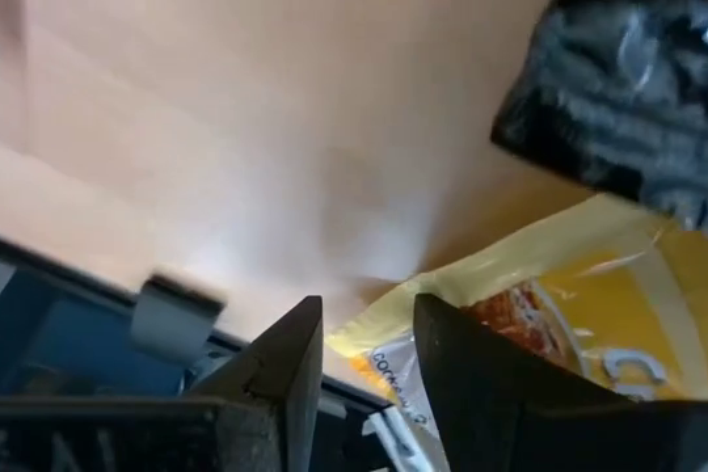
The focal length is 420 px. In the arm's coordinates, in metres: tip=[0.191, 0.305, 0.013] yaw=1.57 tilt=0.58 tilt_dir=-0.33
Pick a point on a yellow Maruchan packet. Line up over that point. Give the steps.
Yellow Maruchan packet: at (607, 287)
Spot straight below the gripper: (370, 283)
Error right in the image ~ 0.047 m
Error up in the image ~ 0.025 m
Image right, in the arm's axes = (cos(yaw), sin(yaw)) = (cos(1.57), sin(1.57)) = (0.001, 1.000)
Image up, in the arm's axes = (-sin(yaw), cos(yaw)) = (-1.000, 0.001)
Move = error right * image right + error up * image up = 0.047 * (0.001, 1.000) + 0.025 * (-1.000, 0.001) = (-0.025, 0.047) m
New position = tip + move = (0.191, 0.305) + (-0.025, 0.047) = (0.166, 0.352) m
Distance to move = sqrt((-0.025)**2 + 0.047**2) = 0.053 m
Lined up before the move (within 0.02 m)? 0.053 >= 0.02, so no
